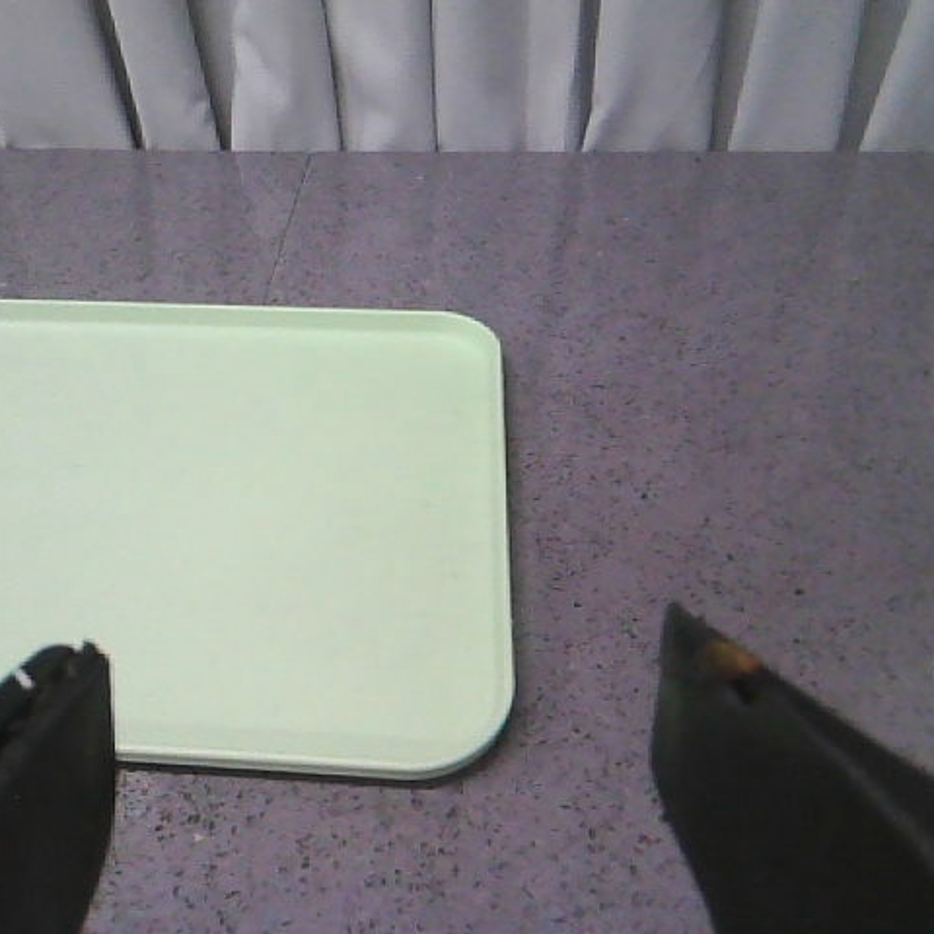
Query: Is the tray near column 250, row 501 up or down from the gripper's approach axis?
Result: down
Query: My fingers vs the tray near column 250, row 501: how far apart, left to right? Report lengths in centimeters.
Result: 5.0 left
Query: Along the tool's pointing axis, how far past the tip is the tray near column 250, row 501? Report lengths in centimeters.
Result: 27.1
